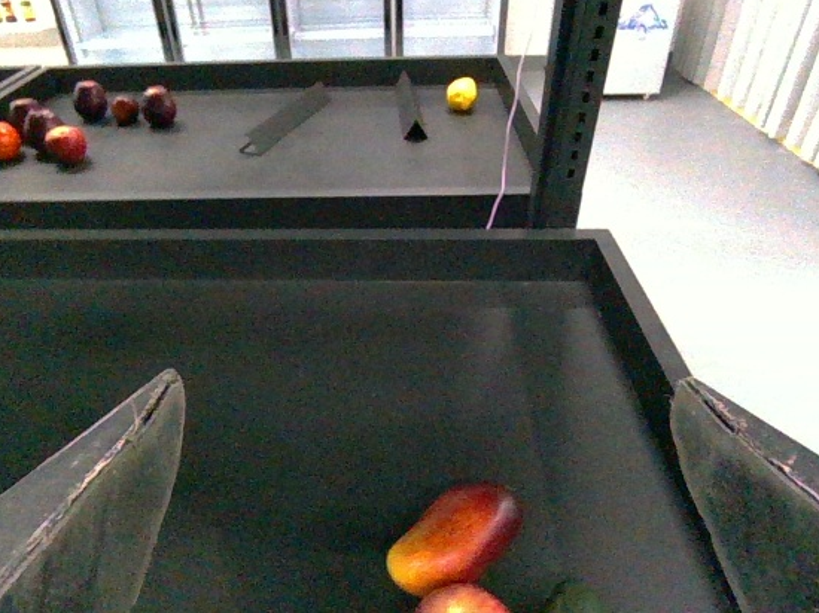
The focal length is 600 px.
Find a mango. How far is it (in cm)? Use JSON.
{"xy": [454, 537], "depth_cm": 45.3}
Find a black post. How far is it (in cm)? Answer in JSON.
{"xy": [578, 48], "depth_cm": 67.3}
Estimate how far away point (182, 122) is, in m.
1.346
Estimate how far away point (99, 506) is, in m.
0.073
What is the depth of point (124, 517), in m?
0.080
